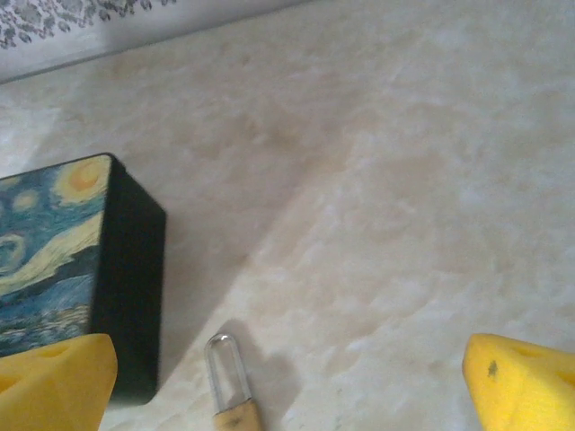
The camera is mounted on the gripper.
What movement along the gripper's own three axes takes its tips to the small brass padlock @ (246, 409)? In centimeters, please. Answer in JSON. Use signs: + is left and down and forward. Answer: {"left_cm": 2.8, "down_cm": 14.4, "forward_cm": 8.8}
How far should I advance the hand so its fingertips are level with the painted box @ (83, 231)? In centimeters, please. Answer in JSON. Answer: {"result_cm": 14.5}
What left-right shift would put the TCP in line with the painted box @ (83, 231)? In centimeters, please. Answer in JSON. Positive means left. Answer: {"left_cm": 14.0}
